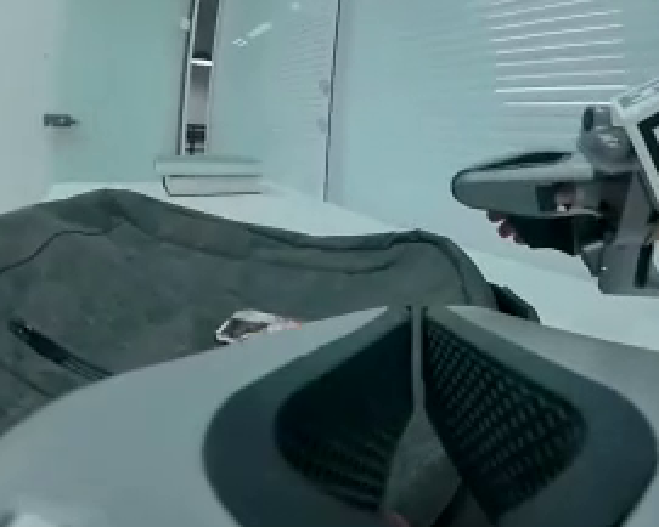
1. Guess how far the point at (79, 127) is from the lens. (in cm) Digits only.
220
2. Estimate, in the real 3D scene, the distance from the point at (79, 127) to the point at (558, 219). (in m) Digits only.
2.80
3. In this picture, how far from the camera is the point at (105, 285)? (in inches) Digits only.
11
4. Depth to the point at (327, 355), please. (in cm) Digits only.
9
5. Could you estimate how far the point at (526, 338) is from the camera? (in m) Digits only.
0.09
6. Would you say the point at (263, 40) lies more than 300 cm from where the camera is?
no
